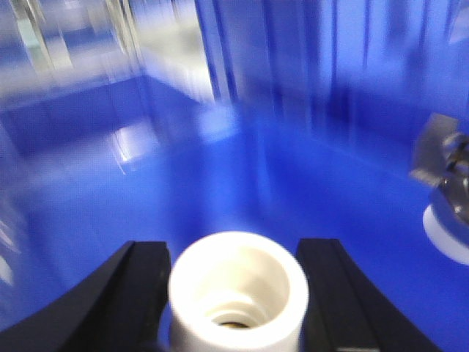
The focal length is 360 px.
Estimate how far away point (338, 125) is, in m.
0.545
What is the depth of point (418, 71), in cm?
57.2
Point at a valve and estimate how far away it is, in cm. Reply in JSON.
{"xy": [238, 290], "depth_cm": 10.3}
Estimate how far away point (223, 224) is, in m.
0.511
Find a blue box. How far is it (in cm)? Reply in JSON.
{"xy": [220, 176], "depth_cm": 48.0}
